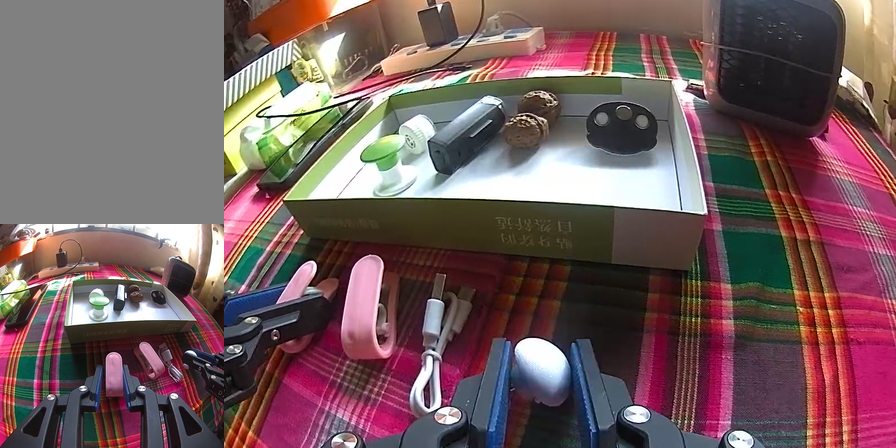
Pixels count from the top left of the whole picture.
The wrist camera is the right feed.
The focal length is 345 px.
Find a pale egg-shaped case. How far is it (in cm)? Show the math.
Location: (543, 372)
Edge pixels: (540, 403), (543, 338)
Size in pixels = sqrt((543 - 540)^2 + (403 - 338)^2) = 65 px
Physical size: about 2.2 cm
Distance = focal length * physical size / size in pixels = 345 * 2.2 / 65 = 11.7 cm
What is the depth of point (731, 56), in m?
0.192
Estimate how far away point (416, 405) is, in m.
0.115
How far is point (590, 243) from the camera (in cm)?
14.7
